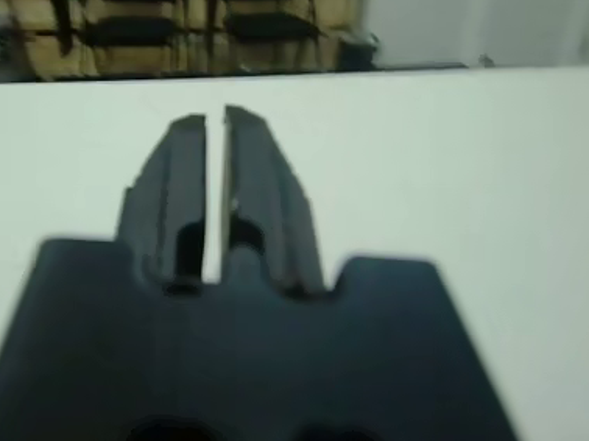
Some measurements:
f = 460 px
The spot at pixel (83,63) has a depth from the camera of 2362 millimetres.
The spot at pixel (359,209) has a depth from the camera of 393 millimetres.
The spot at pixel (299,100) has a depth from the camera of 558 millimetres.
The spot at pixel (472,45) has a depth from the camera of 2665 millimetres.
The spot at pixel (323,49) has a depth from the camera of 2582 millimetres.
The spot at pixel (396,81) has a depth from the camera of 628 millimetres.
